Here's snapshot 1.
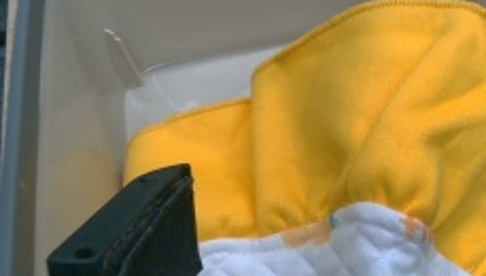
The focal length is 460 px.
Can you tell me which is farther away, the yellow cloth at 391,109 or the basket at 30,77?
basket
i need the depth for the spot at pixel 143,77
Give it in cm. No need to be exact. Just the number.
29
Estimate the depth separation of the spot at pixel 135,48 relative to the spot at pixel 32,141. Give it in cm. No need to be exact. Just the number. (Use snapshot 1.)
10
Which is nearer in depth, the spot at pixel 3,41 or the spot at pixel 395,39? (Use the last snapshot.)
spot at pixel 395,39
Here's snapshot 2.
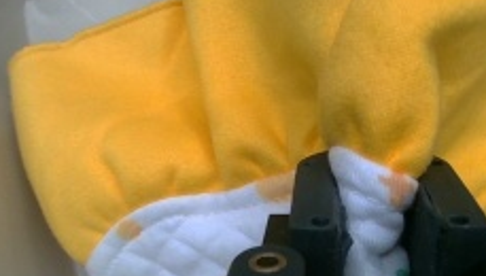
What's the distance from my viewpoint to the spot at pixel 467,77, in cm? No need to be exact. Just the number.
9
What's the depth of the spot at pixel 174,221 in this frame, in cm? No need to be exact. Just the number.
12
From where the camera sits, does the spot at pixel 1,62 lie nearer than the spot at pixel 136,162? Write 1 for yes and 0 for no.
0
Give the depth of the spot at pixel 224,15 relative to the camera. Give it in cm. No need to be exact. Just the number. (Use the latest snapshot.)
14
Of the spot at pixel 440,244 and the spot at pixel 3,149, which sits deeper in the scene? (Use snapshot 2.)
spot at pixel 3,149
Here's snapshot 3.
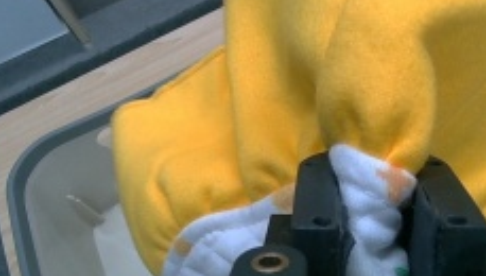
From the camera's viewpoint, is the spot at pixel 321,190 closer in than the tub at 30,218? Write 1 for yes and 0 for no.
1
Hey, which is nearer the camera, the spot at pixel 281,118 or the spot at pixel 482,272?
spot at pixel 482,272
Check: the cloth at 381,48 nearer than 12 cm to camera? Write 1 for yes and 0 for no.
1
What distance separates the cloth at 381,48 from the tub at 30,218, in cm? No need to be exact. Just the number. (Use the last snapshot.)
29
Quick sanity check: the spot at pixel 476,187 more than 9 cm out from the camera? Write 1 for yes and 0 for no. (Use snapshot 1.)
1
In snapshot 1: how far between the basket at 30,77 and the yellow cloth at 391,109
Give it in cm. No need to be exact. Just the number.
13
